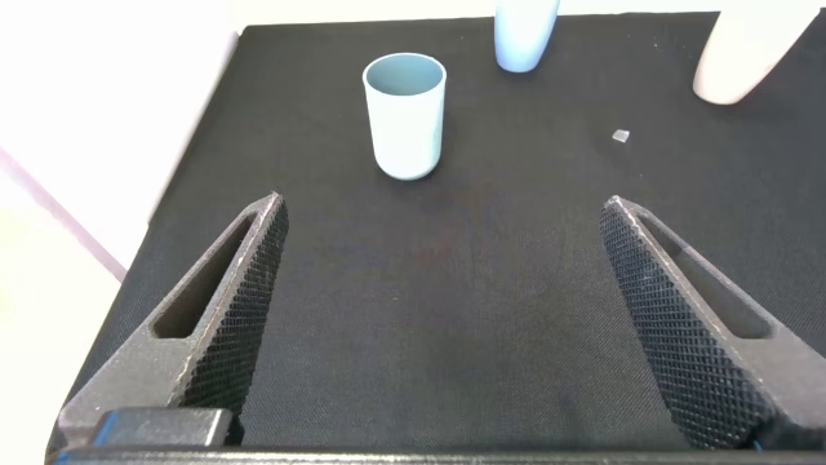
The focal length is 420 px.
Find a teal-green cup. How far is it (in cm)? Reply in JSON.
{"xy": [405, 113], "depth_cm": 34.4}
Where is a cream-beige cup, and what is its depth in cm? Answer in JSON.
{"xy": [737, 54], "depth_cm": 43.0}
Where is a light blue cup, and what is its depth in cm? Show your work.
Location: (524, 36)
Endpoints: (494, 36), (550, 36)
Size in pixels = 550 - 494 = 56 px
Physical size ≈ 6.6 cm
Distance from the camera = focal length × physical size / size in pixels = 420 × 6.6 / 56 = 49.5 cm
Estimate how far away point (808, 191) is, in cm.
38.6
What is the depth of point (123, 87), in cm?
38.9
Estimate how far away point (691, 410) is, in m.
0.081
